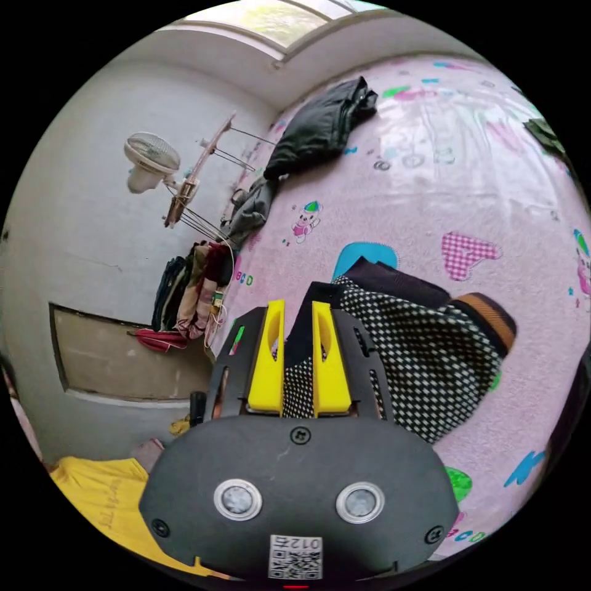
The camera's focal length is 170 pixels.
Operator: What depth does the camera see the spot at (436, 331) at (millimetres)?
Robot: Along the camera's viewing axis, the spot at (436, 331) is 153 millimetres out.
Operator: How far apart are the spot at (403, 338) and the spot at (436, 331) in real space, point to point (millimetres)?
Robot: The segment joining the spot at (403, 338) and the spot at (436, 331) has a length of 43 millimetres.
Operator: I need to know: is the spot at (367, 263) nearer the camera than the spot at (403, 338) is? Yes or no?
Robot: no
